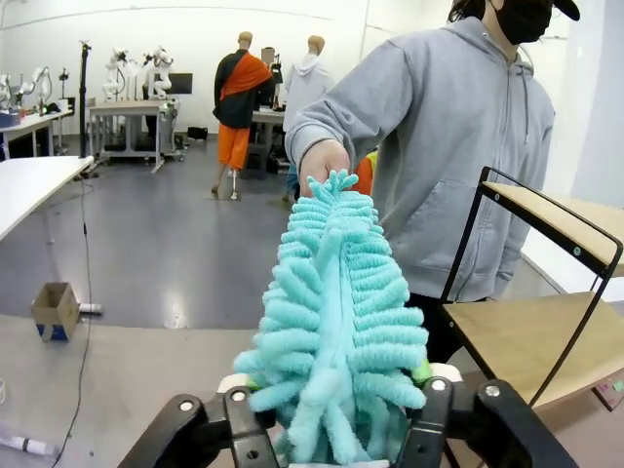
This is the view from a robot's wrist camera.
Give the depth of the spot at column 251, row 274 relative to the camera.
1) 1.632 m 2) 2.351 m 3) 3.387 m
2

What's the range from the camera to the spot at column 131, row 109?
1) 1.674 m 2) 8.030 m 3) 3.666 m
3

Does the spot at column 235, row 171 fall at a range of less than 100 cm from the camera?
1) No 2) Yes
1

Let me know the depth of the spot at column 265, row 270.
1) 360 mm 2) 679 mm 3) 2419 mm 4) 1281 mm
3

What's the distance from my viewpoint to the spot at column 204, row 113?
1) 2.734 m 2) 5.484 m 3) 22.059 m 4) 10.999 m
2

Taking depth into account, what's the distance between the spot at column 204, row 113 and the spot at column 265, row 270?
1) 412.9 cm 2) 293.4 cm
1

